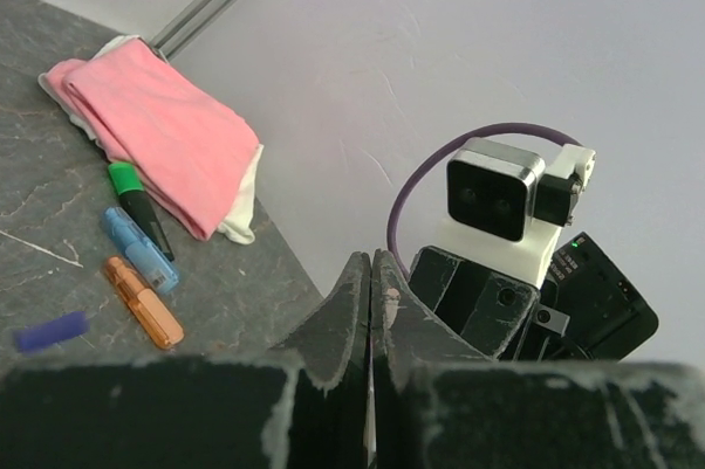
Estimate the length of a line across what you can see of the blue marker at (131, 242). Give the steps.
Physical span ≈ 8.4 cm
Edge pixels: (104, 212), (173, 287)
Apparent span = √((173 - 104)² + (287 - 212)²) = 102 px
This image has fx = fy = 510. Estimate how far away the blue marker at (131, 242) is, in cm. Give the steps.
Depth = focal length × physical span / apparent span = 510 × 8.4 / 102 = 42.0 cm
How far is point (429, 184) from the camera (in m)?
0.704
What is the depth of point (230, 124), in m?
0.658
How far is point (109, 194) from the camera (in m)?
0.456
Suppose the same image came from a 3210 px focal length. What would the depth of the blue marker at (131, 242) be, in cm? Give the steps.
Depth = focal length × physical span / apparent span = 3210 × 8.4 / 102 = 264.4 cm
